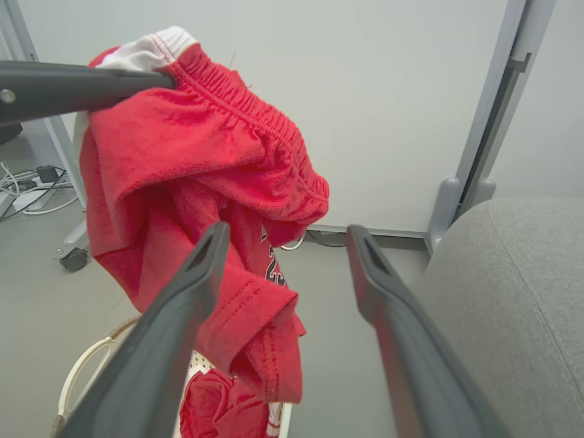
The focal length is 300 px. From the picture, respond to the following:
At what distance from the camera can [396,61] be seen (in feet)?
1.79

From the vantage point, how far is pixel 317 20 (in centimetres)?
52.7

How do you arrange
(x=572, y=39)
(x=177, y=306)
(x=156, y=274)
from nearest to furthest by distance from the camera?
(x=177, y=306) → (x=156, y=274) → (x=572, y=39)

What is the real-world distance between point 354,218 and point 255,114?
0.65 metres

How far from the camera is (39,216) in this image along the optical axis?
981mm

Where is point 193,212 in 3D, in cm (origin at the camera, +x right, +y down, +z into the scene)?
(-4.7, -0.3, 14.1)

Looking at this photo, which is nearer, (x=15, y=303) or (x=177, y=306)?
(x=177, y=306)

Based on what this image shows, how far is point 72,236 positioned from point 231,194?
0.84 metres

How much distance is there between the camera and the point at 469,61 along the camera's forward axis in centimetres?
53.0

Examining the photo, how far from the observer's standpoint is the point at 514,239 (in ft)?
1.13

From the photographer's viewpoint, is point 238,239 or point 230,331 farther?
point 238,239

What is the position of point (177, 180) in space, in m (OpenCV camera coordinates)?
(-0.053, -0.018, 0.137)

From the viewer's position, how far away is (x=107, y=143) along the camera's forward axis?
0.12 metres

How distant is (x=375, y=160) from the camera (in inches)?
26.27

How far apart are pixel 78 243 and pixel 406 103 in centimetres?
87.0

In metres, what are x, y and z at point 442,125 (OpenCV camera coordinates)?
(0.308, -0.192, 0.604)

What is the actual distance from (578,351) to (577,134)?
21.94 inches

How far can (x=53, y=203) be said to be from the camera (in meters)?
1.05

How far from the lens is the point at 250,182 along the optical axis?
5.87 inches

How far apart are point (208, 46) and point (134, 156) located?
56.4 centimetres

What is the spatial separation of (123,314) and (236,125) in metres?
0.68

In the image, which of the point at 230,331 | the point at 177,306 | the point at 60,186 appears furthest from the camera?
the point at 60,186

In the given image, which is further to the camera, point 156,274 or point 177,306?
point 156,274
